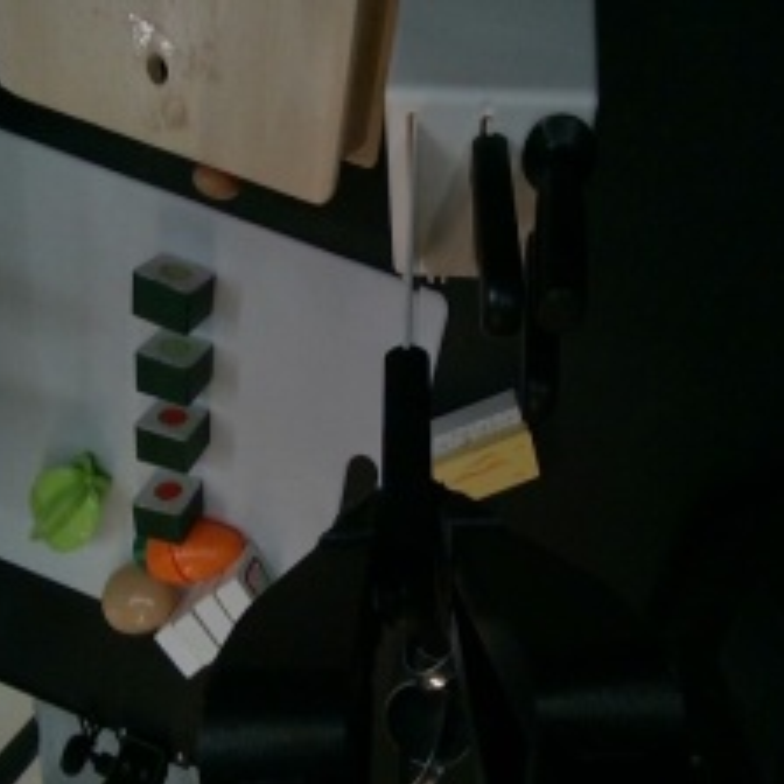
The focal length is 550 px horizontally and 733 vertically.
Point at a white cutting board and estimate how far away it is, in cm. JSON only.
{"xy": [33, 250], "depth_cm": 36.7}
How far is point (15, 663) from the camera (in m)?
0.53
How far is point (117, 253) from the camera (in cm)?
35.8
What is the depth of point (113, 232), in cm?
35.3
